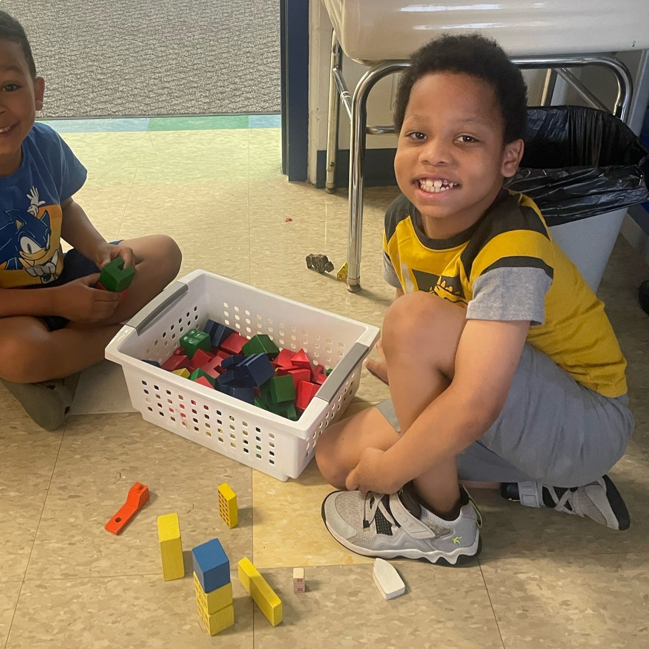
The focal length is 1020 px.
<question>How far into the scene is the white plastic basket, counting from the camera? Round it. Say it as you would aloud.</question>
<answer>One hundred thirty-nine centimetres</answer>
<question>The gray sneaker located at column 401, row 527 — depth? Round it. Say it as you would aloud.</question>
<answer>One hundred thirty centimetres</answer>
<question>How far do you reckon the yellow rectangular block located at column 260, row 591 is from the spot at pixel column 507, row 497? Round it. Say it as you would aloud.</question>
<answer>Thirty-seven centimetres</answer>
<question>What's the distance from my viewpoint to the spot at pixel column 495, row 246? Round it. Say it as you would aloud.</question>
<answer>One hundred twenty-one centimetres</answer>
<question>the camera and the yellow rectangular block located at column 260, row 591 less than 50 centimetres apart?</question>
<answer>No</answer>
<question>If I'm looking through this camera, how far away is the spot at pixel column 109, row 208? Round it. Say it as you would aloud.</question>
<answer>Two hundred sixteen centimetres</answer>
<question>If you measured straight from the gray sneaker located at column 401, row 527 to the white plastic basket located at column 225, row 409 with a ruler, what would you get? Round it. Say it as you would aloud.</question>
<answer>Twenty-eight centimetres</answer>
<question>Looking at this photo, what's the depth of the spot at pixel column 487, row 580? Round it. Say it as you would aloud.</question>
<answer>One hundred twenty-eight centimetres</answer>
